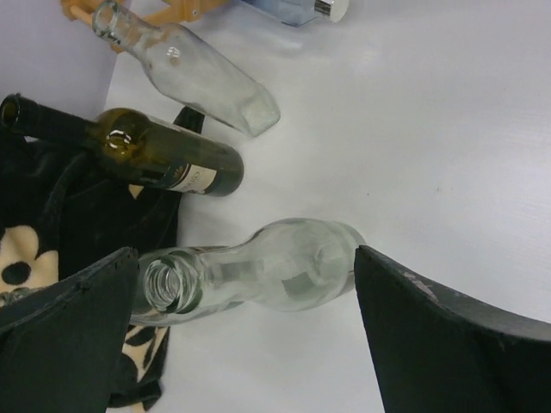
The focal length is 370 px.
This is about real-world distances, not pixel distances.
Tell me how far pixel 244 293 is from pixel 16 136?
0.37 m

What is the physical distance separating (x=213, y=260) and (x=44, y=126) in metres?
0.19

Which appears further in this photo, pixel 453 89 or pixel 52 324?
pixel 453 89

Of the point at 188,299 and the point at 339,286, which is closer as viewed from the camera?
the point at 188,299

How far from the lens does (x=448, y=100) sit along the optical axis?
407 mm

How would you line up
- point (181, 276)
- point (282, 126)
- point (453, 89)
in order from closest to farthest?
point (181, 276), point (453, 89), point (282, 126)

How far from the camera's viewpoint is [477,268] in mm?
386

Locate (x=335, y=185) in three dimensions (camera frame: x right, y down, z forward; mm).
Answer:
(70, -25, 453)

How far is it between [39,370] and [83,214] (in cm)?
37.7

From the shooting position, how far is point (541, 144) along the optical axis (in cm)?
37.1

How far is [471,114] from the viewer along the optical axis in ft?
1.30

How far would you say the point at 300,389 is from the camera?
17.84 inches

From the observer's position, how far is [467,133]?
1.304 ft

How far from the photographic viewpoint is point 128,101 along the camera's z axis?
617 mm

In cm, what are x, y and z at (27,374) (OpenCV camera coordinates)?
(-5.0, 3.4, 7.1)

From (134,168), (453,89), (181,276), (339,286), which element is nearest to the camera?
(181,276)

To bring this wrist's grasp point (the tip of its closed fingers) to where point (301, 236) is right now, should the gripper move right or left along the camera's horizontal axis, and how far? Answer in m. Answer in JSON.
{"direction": "right", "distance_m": 0.033}

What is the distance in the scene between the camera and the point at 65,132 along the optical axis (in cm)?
29.5

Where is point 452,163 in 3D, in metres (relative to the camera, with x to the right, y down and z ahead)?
(0.184, -0.045, 0.402)

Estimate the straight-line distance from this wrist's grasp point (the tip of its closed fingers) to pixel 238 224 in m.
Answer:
0.36

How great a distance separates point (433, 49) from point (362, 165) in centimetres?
14.5

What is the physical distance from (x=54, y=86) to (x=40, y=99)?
31 mm

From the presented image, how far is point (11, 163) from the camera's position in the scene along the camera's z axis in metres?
0.38

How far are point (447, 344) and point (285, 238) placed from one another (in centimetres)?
20.6

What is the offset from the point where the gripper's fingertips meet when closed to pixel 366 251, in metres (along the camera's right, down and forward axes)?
(0.046, -0.002, -0.008)

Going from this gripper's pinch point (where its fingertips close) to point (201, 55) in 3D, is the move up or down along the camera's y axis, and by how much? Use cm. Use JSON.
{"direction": "up", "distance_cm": 16.0}
